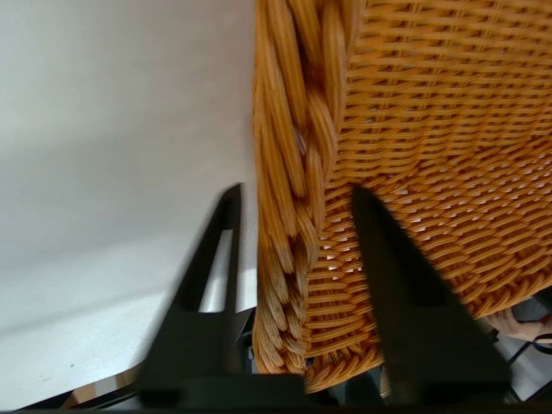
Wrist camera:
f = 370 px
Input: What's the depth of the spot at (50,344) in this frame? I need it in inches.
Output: Roughly 7.9 in
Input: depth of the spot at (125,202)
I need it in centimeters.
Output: Roughly 16.6 cm
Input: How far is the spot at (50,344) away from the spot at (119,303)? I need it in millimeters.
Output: Roughly 44 mm
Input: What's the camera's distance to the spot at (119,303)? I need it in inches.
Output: Roughly 8.0 in
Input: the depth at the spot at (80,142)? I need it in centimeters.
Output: Roughly 14.2 cm
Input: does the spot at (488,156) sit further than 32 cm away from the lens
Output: No
